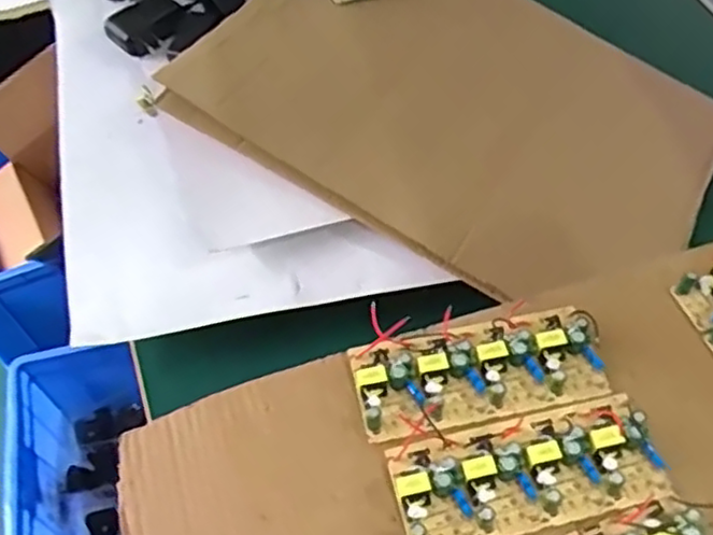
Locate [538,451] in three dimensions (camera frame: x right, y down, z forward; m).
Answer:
(0.094, 0.095, 0.366)

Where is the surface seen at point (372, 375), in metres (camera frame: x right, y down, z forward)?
(0.009, 0.060, 0.399)

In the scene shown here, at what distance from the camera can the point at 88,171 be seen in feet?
2.39

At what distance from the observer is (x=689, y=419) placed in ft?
1.27

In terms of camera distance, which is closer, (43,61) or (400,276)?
(400,276)

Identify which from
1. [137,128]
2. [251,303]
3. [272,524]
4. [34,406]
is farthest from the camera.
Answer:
[34,406]

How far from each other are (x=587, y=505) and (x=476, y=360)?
0.10 m

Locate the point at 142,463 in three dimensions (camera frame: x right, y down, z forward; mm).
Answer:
(-121, 111, 407)

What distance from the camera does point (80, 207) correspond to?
724 millimetres

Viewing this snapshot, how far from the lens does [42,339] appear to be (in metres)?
1.36

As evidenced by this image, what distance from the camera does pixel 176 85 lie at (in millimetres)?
673

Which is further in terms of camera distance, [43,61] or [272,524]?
[43,61]

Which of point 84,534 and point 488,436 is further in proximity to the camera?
point 84,534

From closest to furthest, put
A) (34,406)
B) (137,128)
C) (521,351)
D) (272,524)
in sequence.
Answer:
(272,524) < (521,351) < (137,128) < (34,406)

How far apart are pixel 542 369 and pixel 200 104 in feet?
1.36

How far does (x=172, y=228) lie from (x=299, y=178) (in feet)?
0.41

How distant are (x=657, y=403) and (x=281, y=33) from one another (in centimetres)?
49.3

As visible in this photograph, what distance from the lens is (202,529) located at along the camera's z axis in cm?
38.0

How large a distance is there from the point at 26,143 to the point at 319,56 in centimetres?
99.3

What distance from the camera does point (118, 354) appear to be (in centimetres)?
117.5

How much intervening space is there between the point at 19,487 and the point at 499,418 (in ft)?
3.08

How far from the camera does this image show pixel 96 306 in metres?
0.66

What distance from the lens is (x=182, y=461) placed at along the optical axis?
403 millimetres
